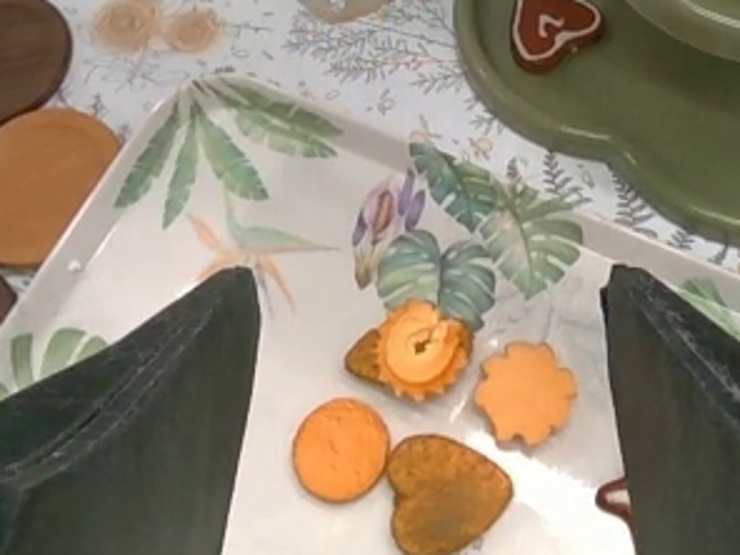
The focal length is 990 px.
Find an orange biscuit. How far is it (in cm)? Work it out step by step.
Position in the image: (341, 446)
Opposite edges: (341, 398), (341, 501)
Size in pixels = 501 − 398 = 103 px
Physical size ≈ 4.3 cm
Depth = focal length × physical size / size in pixels = 990 × 4.3 / 103 = 41.3 cm
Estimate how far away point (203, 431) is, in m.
0.115
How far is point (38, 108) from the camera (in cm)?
53.3
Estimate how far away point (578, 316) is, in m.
0.443
